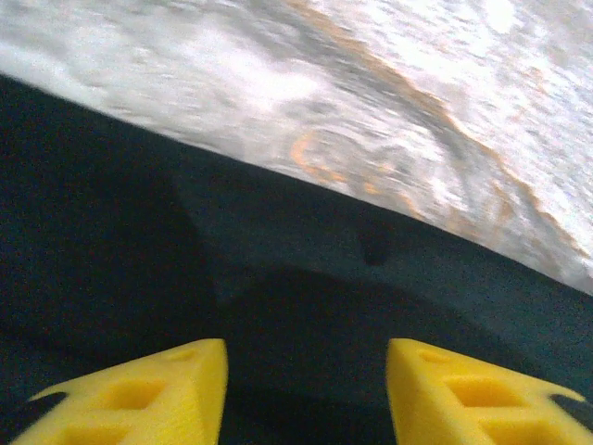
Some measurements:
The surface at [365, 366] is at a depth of 11.0 centimeters.
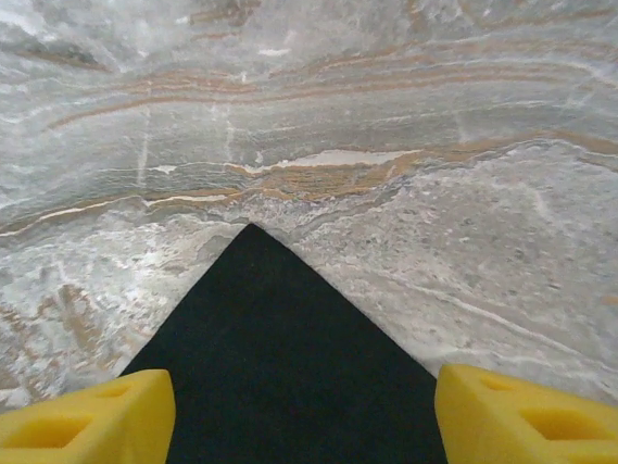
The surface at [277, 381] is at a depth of 15.4 centimeters.
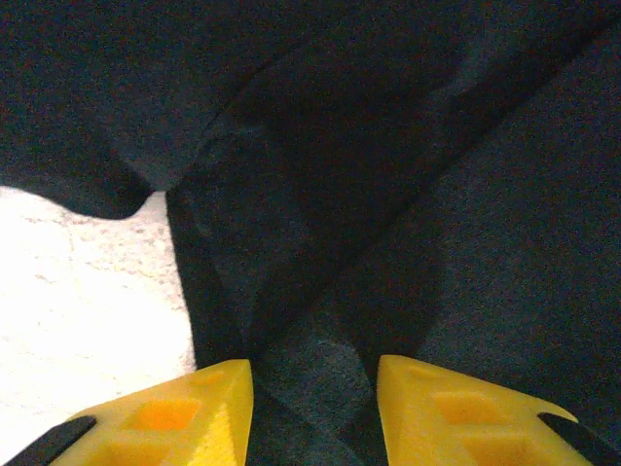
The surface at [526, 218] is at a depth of 8.9 centimeters.
